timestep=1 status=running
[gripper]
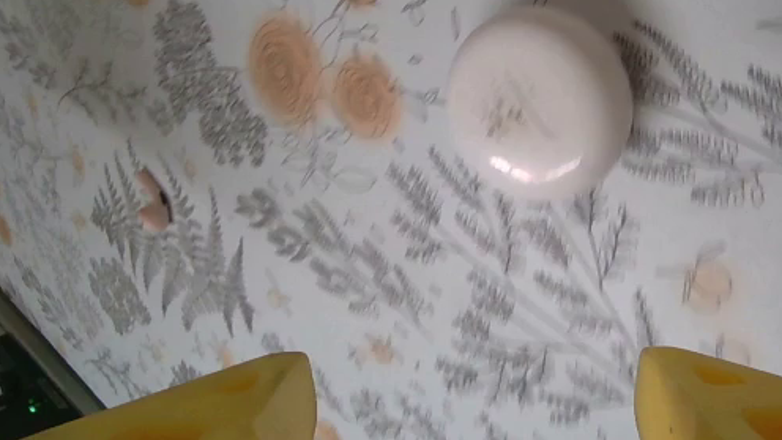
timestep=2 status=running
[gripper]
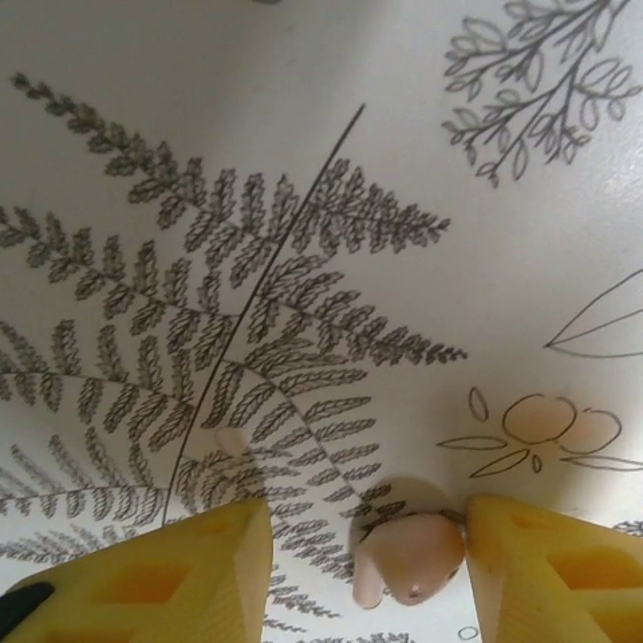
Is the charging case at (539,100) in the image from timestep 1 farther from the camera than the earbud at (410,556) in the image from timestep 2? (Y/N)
Y
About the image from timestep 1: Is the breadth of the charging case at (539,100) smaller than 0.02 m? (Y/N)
N
